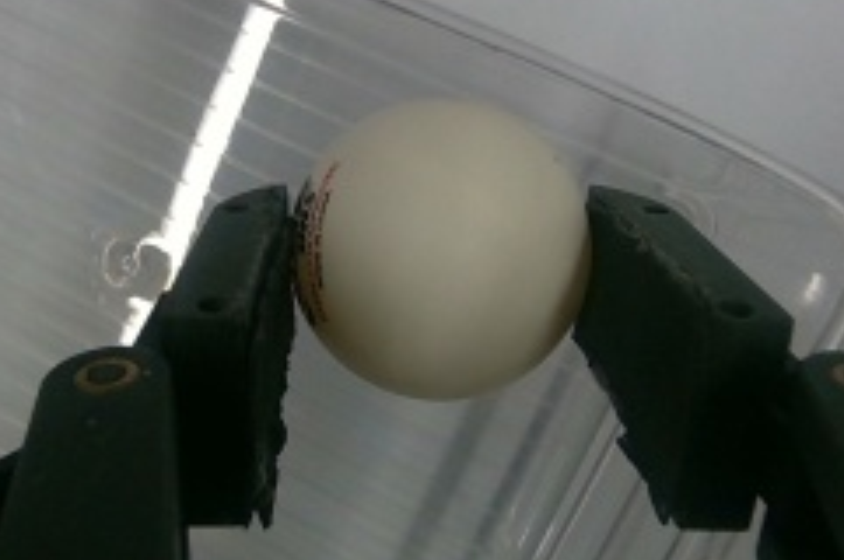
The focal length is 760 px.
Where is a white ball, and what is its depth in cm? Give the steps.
Pixel: (439, 260)
Endpoints: (299, 250), (586, 250)
Apparent span = 586 - 299 = 287 px
Actual span ≈ 3.2 cm
Depth = focal length × actual span / apparent span = 760 × 3.2 / 287 = 8.5 cm
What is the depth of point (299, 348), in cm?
19.9
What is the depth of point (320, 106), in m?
0.19
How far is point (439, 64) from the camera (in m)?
0.19
